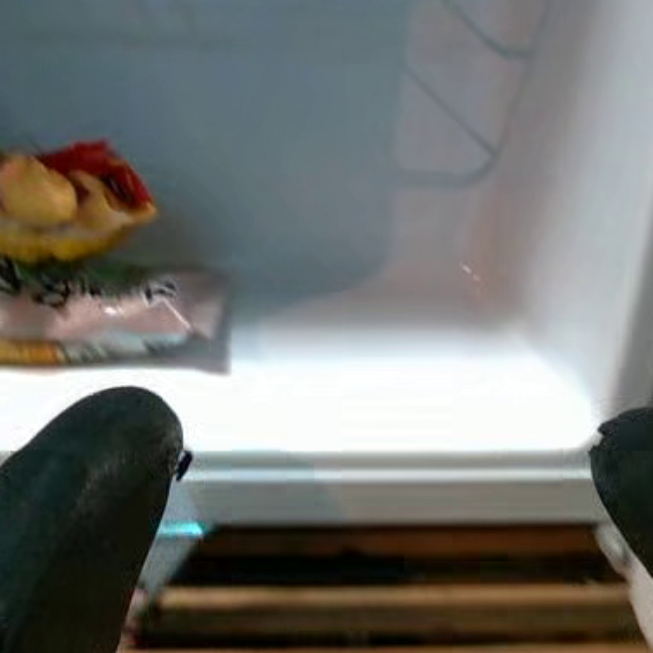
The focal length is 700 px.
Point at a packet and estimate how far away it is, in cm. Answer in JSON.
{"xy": [31, 246], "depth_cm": 30.9}
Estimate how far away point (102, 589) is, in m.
0.075
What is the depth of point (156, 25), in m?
0.398
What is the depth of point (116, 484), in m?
0.078
